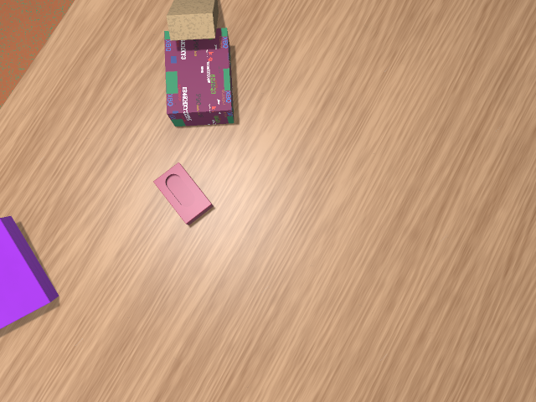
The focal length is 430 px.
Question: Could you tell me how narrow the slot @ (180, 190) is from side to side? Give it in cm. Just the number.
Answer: 2

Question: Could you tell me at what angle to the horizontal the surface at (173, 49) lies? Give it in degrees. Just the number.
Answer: 0

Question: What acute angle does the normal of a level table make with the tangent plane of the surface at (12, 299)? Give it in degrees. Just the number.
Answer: 77

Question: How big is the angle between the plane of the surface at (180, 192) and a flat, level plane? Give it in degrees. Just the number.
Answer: 1

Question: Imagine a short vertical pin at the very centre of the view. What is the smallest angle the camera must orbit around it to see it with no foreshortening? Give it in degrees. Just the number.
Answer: 82

